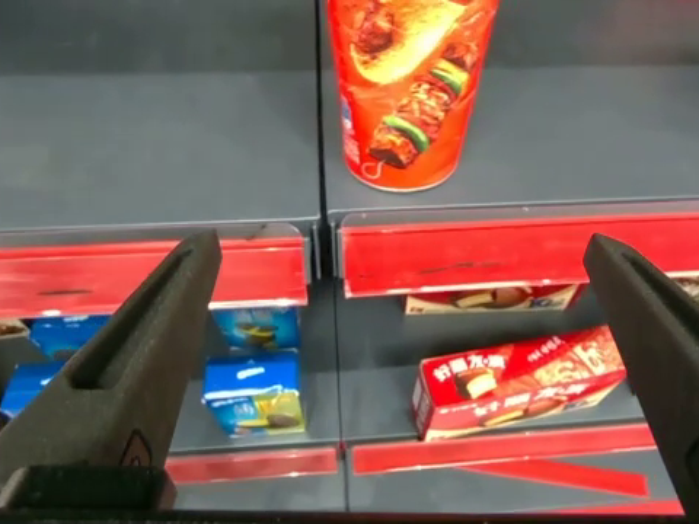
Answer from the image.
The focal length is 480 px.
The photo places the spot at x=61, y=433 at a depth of 7.0 cm.
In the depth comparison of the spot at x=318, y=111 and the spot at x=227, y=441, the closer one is the spot at x=318, y=111.
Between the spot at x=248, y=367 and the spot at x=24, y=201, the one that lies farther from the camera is the spot at x=248, y=367.
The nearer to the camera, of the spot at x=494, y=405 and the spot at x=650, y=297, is the spot at x=650, y=297.
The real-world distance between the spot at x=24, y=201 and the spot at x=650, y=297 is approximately 28.3 cm.
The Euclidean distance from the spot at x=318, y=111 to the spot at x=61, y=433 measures 24.4 cm.
